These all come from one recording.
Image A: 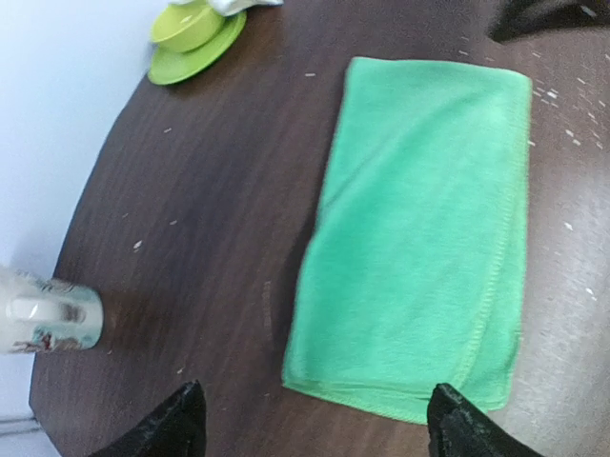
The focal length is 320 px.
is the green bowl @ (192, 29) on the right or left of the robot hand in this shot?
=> Left.
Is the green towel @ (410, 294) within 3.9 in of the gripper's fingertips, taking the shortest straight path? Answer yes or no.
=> No.
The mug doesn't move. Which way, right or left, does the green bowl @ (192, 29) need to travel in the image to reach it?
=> Left.
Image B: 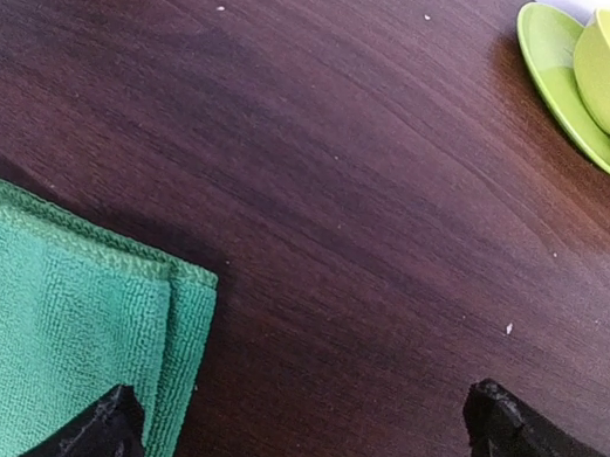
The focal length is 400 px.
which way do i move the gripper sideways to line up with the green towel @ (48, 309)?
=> Left.
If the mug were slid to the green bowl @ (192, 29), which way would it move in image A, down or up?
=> Up.
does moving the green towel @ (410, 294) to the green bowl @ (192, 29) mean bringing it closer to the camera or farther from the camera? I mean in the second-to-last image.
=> Farther.
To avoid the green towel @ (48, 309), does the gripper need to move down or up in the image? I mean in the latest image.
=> Down.
